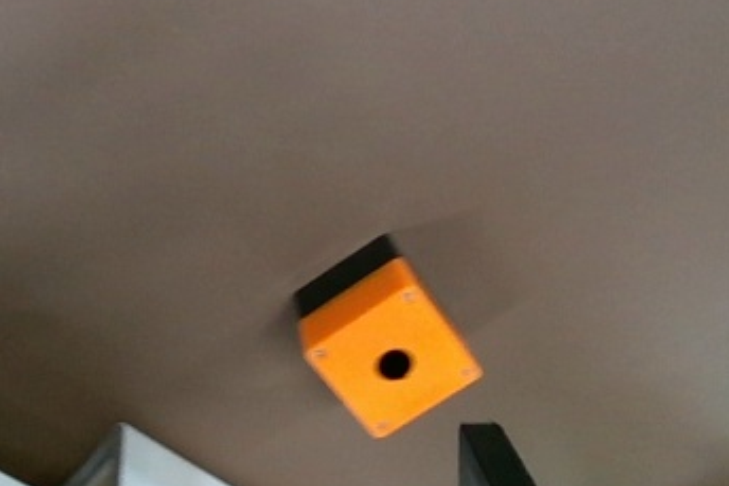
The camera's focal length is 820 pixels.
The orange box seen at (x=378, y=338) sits thirty centimetres from the gripper's fingertips.
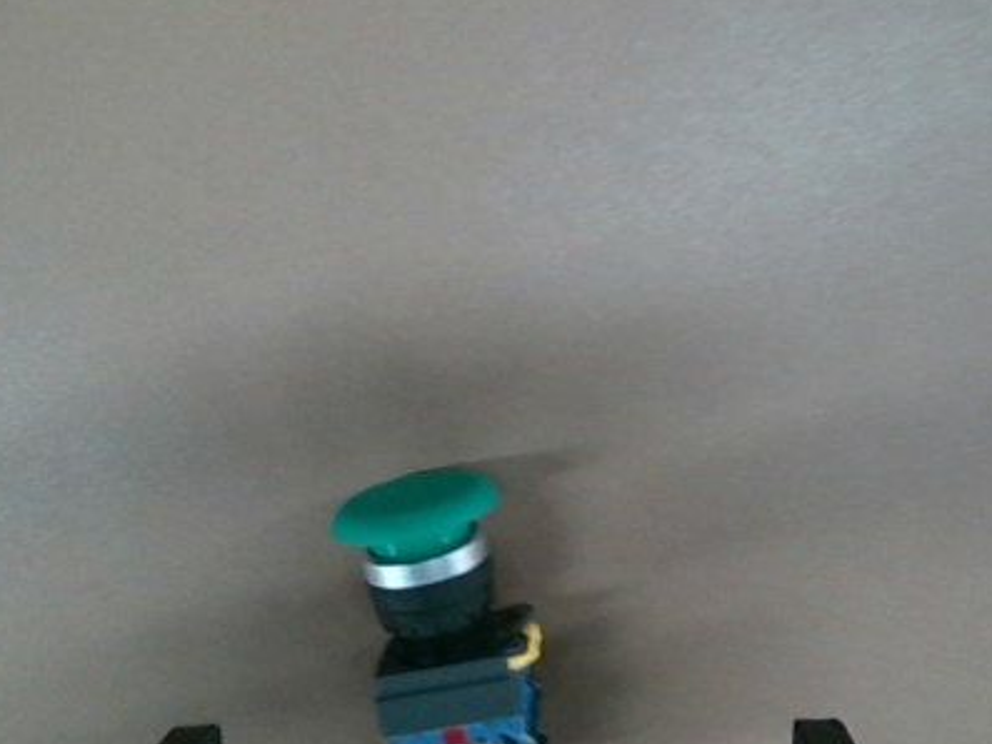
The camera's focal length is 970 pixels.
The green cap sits seven centimetres from the gripper's fingertips.
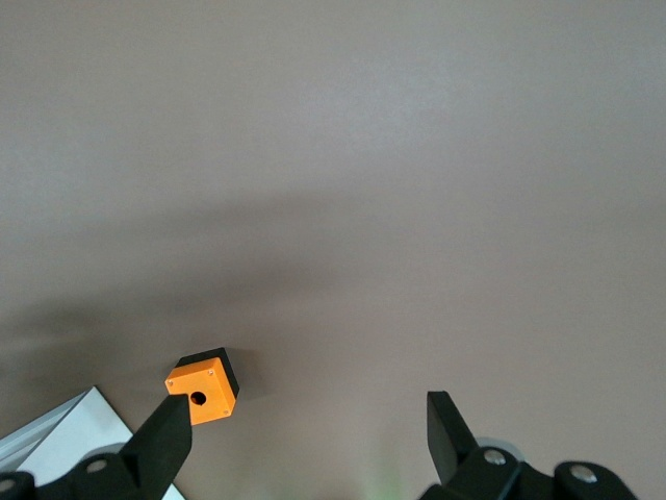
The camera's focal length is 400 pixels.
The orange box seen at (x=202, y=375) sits forty-four centimetres from the gripper's fingertips.
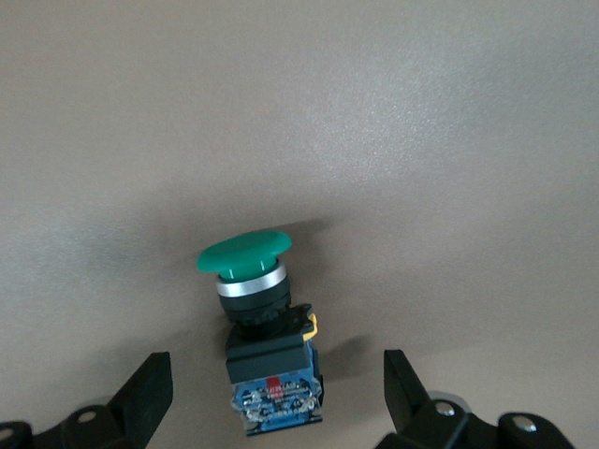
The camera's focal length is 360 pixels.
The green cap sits five centimetres from the gripper's fingertips.
